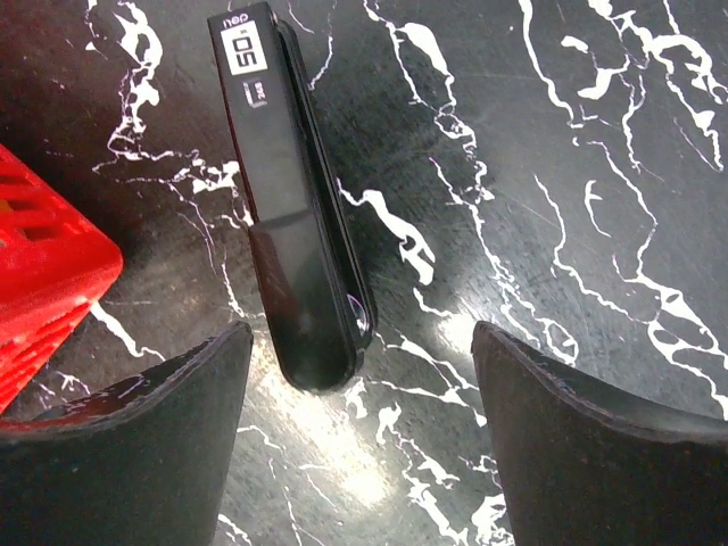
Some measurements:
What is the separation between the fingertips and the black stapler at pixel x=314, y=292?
approximately 2.2 cm
